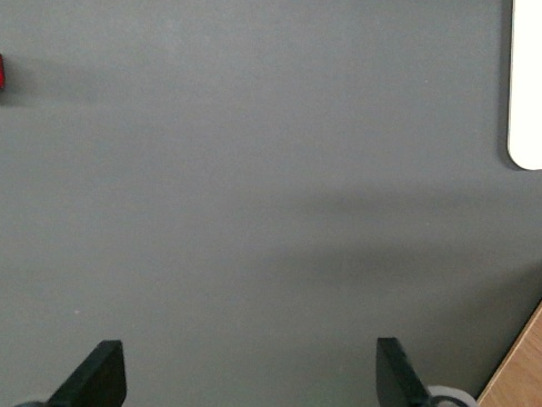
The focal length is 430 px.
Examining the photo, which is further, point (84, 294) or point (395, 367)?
point (84, 294)

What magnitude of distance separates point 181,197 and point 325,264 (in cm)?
21.4

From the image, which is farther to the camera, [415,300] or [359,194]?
[415,300]

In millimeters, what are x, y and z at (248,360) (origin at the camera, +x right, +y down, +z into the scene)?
(-33, 231, 632)

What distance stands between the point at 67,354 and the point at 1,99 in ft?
1.206

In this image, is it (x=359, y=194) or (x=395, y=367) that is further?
(x=359, y=194)

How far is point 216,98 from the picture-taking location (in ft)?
1.753

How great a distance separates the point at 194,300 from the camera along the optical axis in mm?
609

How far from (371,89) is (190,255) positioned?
1.052ft

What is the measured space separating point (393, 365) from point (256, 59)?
18.01 inches

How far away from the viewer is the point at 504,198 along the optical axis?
55.8 centimetres

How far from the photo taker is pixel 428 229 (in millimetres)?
572

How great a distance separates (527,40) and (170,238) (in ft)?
1.669

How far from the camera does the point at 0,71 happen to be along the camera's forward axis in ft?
1.721

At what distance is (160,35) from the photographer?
0.517 metres

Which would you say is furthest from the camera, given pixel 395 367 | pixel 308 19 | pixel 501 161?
pixel 501 161

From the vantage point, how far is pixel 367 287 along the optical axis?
596 mm

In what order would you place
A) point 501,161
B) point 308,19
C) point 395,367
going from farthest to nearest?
point 501,161
point 308,19
point 395,367

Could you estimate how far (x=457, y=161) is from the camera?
0.547m

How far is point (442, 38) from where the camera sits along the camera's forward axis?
0.508 m

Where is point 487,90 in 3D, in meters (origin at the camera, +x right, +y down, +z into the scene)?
(0.266, -0.139, 0.522)

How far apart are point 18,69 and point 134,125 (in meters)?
0.154

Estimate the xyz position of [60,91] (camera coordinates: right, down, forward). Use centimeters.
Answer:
(-26.1, -13.9, 53.8)
